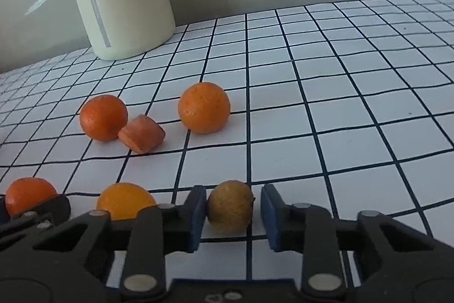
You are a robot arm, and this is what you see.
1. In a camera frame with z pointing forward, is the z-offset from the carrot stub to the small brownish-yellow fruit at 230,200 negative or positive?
negative
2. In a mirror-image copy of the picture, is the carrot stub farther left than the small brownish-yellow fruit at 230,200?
no
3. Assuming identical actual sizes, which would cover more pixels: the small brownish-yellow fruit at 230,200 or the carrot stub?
the small brownish-yellow fruit
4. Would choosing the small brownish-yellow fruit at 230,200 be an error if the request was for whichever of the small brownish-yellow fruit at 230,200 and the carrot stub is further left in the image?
yes
